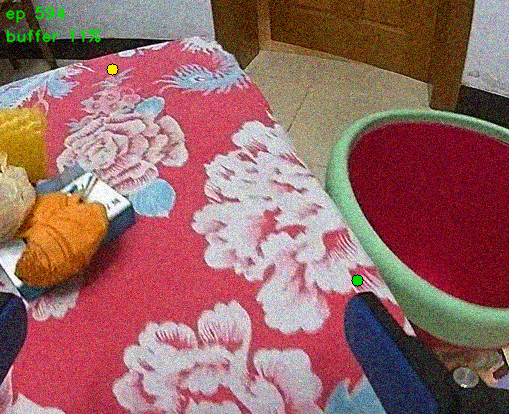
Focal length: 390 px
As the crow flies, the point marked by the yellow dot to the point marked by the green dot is 14 inches.
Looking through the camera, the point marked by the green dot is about 8 inches away.
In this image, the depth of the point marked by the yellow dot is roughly 16 inches.
